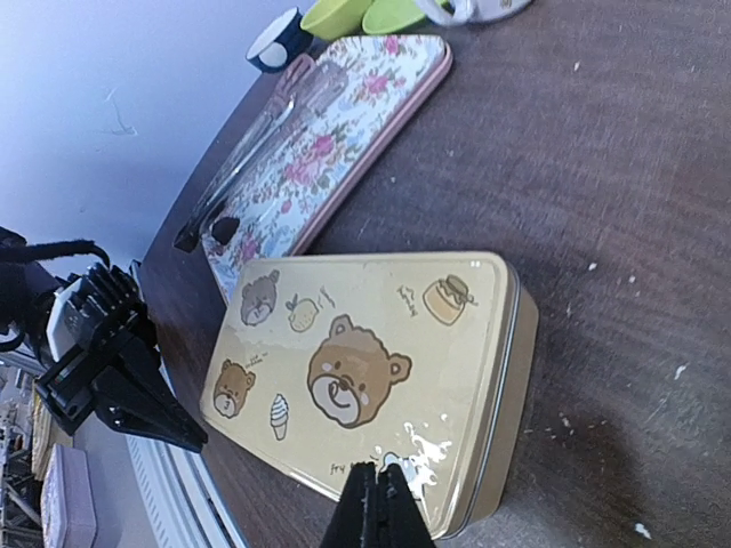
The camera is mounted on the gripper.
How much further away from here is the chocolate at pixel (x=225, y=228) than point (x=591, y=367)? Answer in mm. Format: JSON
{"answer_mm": 244}
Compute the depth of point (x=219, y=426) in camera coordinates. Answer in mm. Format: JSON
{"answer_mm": 211}
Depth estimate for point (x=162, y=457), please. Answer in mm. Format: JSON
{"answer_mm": 333}
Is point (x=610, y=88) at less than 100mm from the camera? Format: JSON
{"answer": false}
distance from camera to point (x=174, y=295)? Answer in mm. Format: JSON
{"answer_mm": 460}
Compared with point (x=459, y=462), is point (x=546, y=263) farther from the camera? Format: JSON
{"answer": true}
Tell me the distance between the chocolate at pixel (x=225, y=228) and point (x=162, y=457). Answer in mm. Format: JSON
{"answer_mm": 255}
